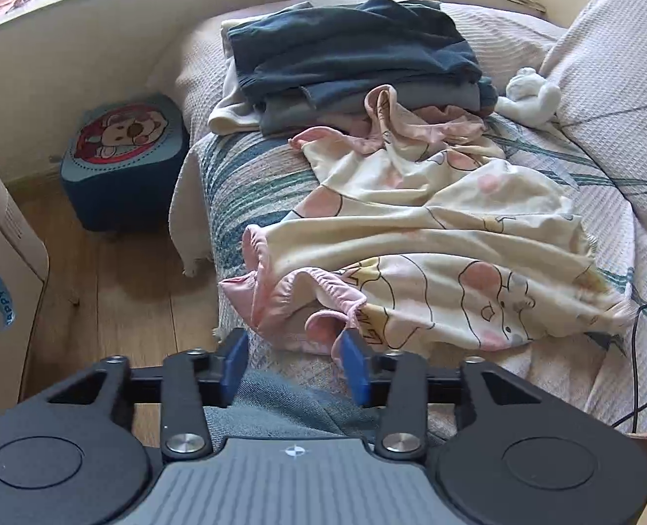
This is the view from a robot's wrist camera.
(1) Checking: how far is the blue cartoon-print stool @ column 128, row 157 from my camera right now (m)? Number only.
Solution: 0.579
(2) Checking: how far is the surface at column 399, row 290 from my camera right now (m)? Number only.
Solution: 0.274
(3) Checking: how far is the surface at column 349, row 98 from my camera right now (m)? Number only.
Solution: 0.371
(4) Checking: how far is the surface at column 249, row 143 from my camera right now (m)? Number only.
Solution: 0.374
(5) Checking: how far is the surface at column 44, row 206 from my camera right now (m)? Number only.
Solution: 0.767
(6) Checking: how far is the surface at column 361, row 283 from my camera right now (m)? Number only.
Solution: 0.270
